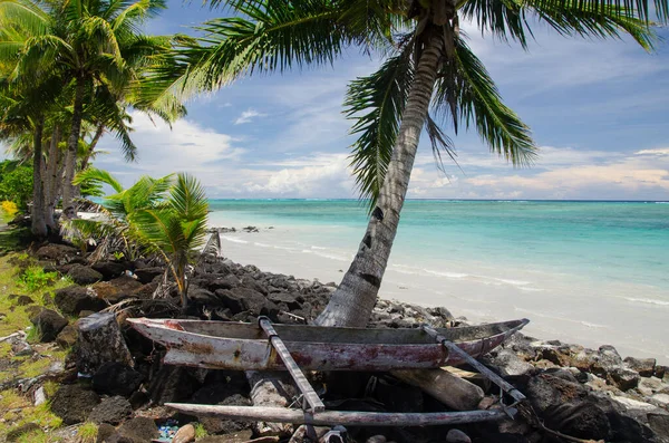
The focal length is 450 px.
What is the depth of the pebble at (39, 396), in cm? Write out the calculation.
Opposite edges: (39, 386), (40, 405)
Actual size: about 16.5 cm
Size in the image = sqrt((40 - 39)^2 + (405 - 386)^2) = 19 px
Depth = focal length * actual size / size in the image = 450 * 16.5 / 19 = 390.8 cm
